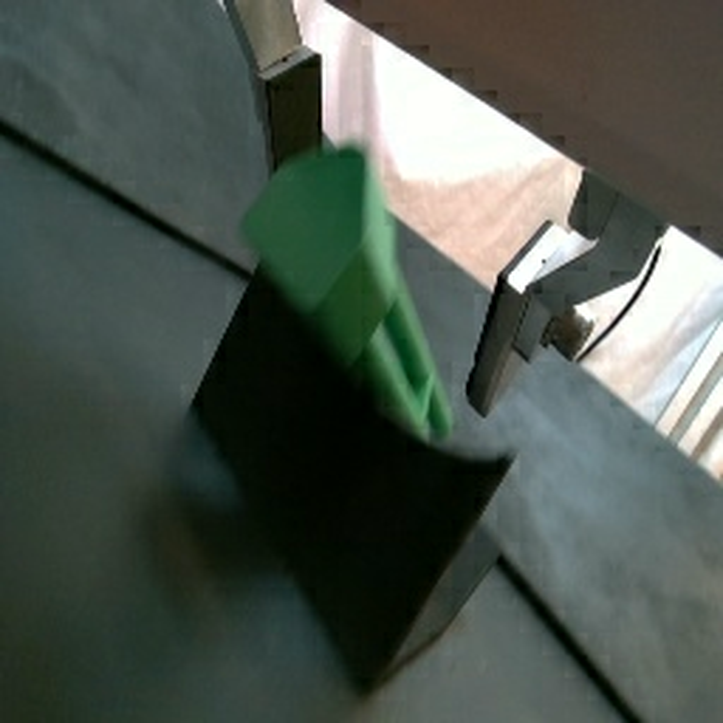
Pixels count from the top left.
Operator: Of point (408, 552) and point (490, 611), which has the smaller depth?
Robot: Point (408, 552).
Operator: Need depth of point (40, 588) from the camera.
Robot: 3.8 in.
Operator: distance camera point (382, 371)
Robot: 6.0 in.
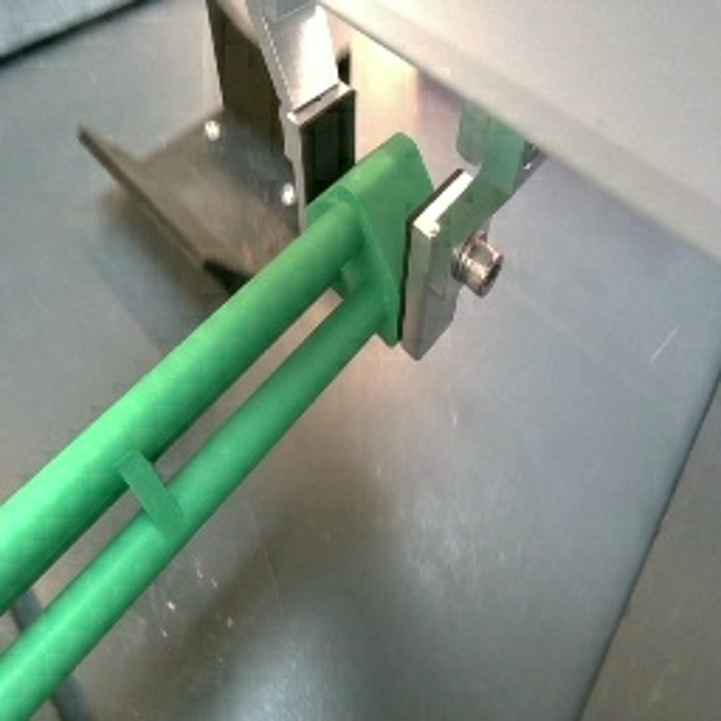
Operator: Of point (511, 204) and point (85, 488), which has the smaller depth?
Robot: Point (85, 488).
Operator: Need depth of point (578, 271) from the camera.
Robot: 10.2 in.
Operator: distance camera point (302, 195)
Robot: 5.8 in.
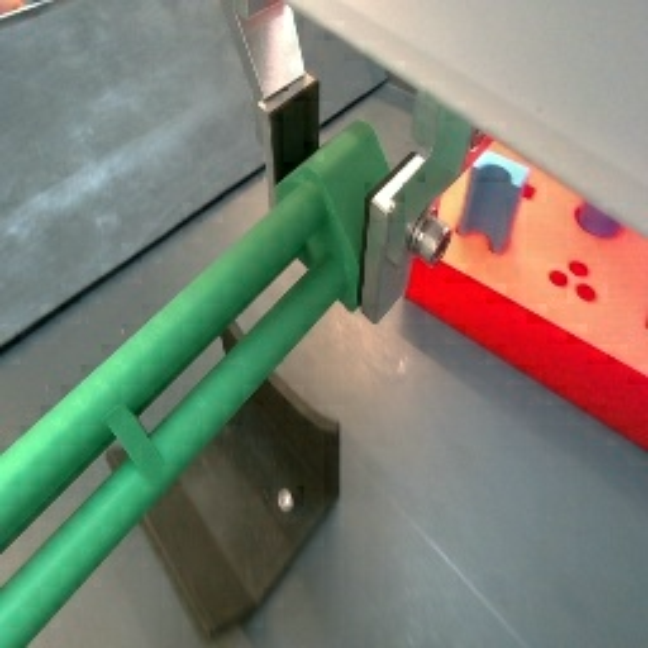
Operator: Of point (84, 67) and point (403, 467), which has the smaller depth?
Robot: Point (403, 467).
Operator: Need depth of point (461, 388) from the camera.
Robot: 12.6 in.
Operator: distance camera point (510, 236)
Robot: 13.1 in.
